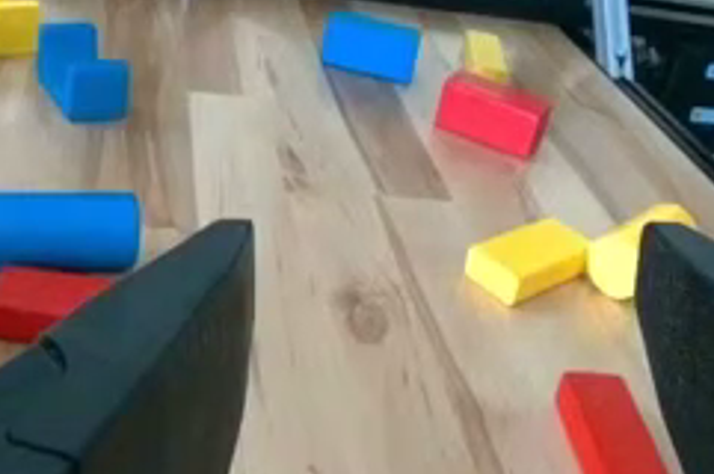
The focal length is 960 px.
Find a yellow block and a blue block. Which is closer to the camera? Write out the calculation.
Yellow block: at (531, 259), depth ≈ 43.7 cm
Blue block: at (374, 45), depth ≈ 63.4 cm
Comparison: 43.7 < 63.4
Closer: yellow block
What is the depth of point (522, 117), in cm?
56.4
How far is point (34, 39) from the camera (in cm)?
55.3
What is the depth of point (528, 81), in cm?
68.7
